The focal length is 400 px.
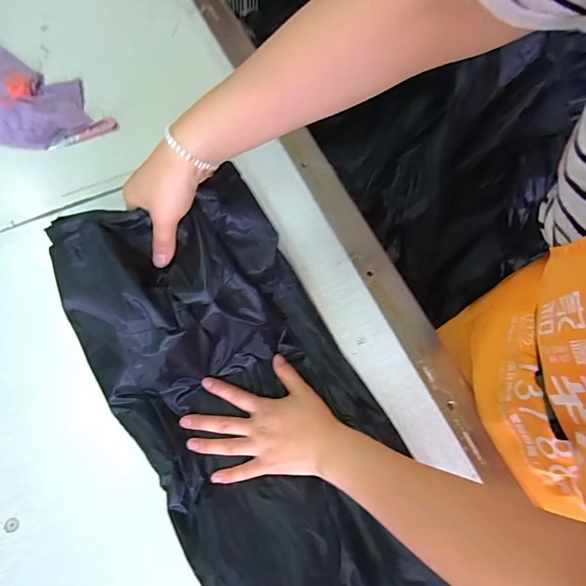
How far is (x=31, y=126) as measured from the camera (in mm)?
558

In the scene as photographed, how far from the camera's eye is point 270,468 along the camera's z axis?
15.56 inches

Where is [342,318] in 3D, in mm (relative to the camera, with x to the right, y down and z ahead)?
(60, 32, 494)

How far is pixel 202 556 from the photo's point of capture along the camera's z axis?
35.8 centimetres

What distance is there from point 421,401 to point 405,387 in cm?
2.4

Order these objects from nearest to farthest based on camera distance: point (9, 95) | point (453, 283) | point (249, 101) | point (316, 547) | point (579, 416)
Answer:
1. point (579, 416)
2. point (249, 101)
3. point (316, 547)
4. point (9, 95)
5. point (453, 283)

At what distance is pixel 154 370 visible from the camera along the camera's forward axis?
371mm

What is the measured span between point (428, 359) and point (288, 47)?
35.1cm

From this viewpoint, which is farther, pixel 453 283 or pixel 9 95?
pixel 453 283

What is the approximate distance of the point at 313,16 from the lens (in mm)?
301

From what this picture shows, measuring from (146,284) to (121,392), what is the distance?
11.8 centimetres

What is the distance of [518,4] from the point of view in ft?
0.798

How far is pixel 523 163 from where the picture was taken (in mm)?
764

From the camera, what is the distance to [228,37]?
705 mm

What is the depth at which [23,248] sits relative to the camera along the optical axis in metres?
0.507

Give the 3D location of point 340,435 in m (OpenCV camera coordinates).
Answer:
(0.045, 0.135, 0.370)

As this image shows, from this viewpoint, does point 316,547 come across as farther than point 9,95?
No

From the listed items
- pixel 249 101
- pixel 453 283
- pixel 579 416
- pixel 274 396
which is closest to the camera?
pixel 579 416

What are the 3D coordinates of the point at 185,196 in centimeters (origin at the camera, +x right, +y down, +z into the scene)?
(-9.5, -8.3, 35.6)

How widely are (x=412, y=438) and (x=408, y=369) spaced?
7.8cm

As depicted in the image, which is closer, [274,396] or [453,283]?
[274,396]

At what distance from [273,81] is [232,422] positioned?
313 mm

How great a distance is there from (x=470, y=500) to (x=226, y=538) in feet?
0.746
